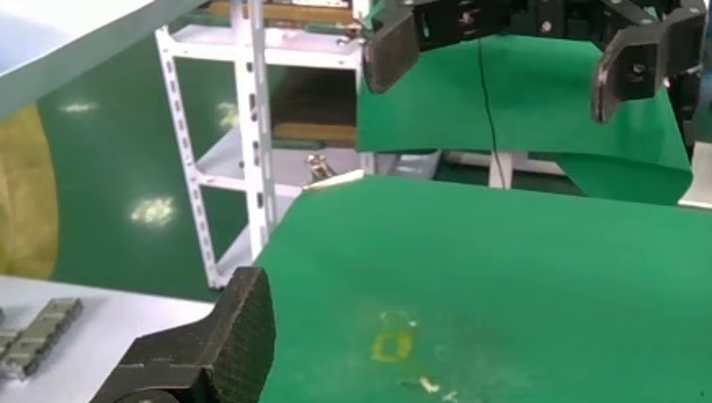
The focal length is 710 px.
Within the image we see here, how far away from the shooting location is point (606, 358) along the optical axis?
0.556m

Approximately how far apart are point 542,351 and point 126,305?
0.471m

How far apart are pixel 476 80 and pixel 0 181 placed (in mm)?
776

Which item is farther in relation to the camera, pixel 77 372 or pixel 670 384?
pixel 77 372

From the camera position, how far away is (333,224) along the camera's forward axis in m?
0.745

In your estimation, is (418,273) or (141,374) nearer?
(141,374)

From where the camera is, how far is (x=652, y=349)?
0.564 metres

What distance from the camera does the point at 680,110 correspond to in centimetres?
131.2

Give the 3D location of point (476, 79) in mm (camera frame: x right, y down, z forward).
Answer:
(220, -221, 1283)

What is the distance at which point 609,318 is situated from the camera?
600 millimetres

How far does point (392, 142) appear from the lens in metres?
1.368

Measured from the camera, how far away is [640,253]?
0.686m

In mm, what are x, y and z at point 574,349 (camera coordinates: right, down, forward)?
(181, 123, 568)

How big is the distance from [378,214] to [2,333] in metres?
0.399

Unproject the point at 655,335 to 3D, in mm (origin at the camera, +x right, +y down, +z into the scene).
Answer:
(257, 115, 577)

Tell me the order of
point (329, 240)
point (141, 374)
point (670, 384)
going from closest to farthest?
point (141, 374) < point (670, 384) < point (329, 240)

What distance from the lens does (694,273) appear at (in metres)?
0.654

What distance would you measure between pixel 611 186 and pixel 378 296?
0.857 meters

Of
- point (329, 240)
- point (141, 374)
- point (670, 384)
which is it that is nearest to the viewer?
point (141, 374)

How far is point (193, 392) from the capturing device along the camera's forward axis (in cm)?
11.7

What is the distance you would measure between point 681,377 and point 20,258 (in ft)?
2.460

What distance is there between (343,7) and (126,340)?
105.5 cm
